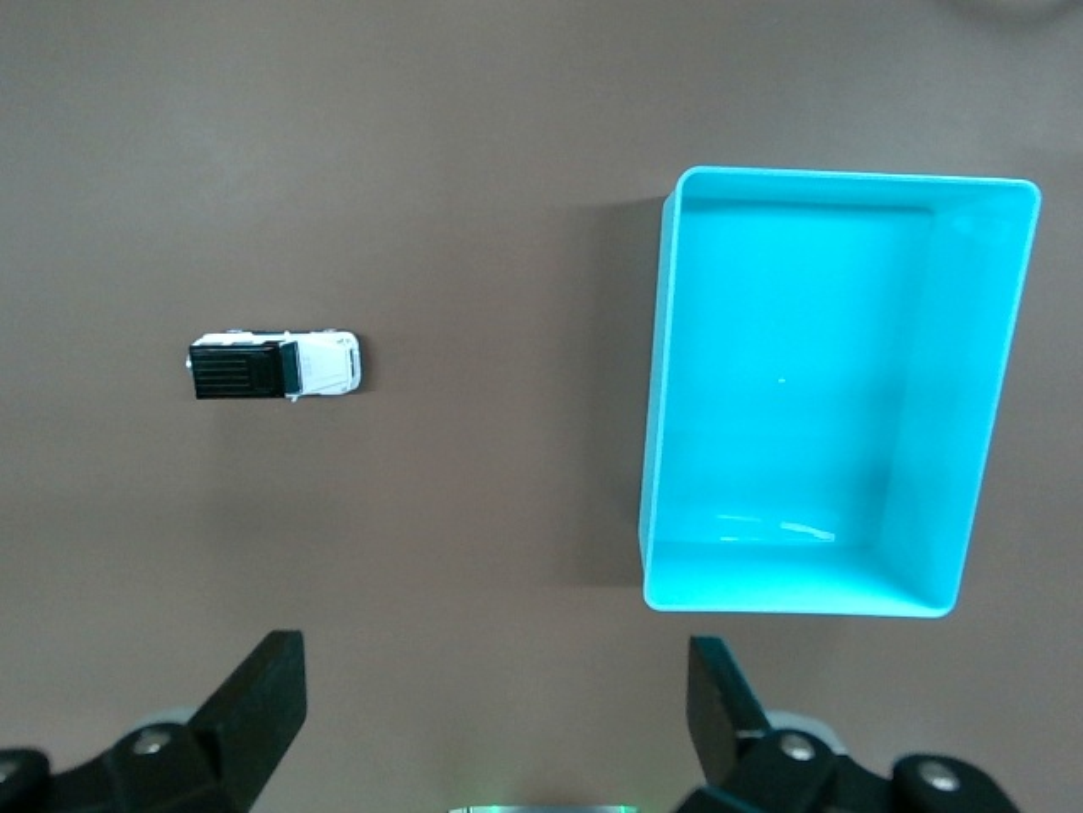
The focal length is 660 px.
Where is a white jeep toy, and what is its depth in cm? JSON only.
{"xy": [234, 363], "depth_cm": 49.0}
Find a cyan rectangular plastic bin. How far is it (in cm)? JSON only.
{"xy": [836, 312], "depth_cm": 54.2}
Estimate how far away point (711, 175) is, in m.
0.426
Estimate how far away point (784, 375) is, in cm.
55.6
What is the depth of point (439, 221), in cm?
52.2
